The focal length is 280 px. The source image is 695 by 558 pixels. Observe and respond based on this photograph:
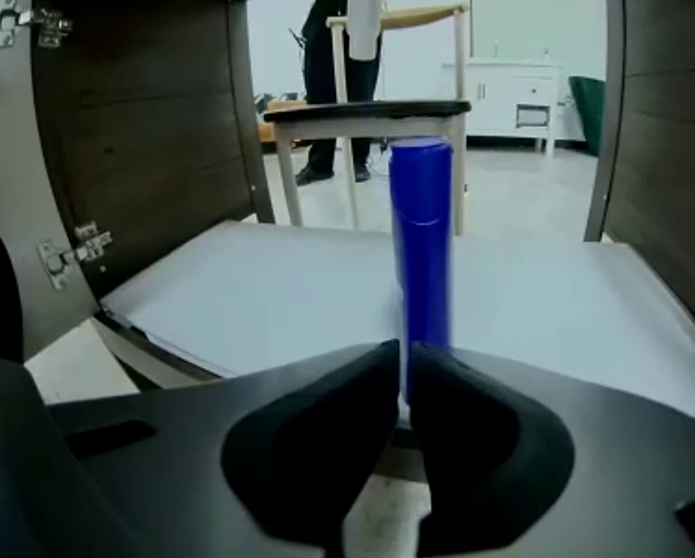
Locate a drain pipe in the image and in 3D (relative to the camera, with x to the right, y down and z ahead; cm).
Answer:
(363, 38), at (0.5, -25.6, 23.3)

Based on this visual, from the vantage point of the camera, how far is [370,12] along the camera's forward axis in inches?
8.30

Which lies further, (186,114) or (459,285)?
(186,114)

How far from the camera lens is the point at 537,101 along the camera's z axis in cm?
149.2

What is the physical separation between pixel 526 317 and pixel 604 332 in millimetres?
76

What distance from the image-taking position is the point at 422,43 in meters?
1.950

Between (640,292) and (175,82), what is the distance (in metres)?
0.728

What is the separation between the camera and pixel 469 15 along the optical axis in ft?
5.363

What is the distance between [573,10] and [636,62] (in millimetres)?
2745

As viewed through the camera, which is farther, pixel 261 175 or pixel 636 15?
pixel 261 175

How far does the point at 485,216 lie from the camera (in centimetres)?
95.1

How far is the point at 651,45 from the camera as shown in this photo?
13.6 cm

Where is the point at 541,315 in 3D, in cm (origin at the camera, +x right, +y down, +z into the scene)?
(18.3, 4.4, 23.5)

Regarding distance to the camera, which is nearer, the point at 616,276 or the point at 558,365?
the point at 558,365

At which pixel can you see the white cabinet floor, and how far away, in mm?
[558, 307], 235 mm

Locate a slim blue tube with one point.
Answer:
(422, 235)

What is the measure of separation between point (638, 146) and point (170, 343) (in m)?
0.624

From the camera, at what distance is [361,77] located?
3.984ft

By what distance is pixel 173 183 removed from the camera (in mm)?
438

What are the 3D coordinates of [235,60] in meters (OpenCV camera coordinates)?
(-0.253, -0.421, 0.457)
